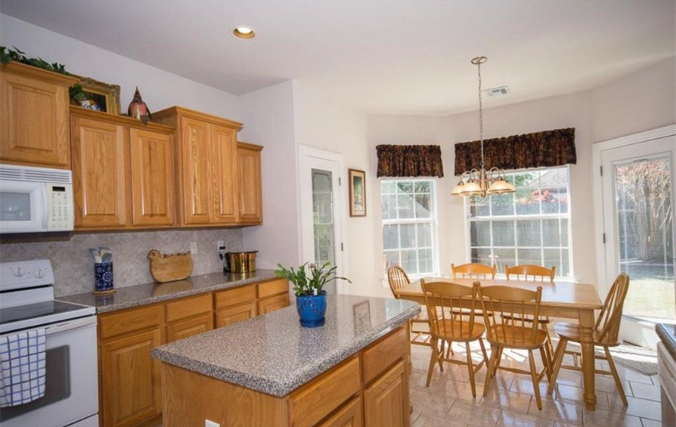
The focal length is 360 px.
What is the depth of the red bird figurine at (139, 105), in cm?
275.0
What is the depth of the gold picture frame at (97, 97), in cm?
264.6
